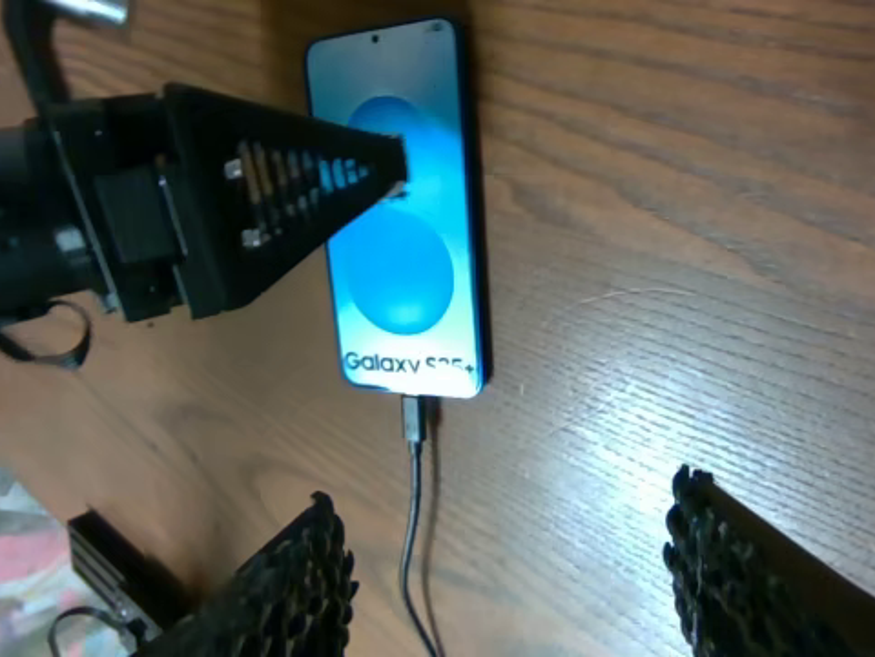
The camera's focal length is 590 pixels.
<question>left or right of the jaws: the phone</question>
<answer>left</answer>
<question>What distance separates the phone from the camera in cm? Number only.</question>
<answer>24.4</answer>
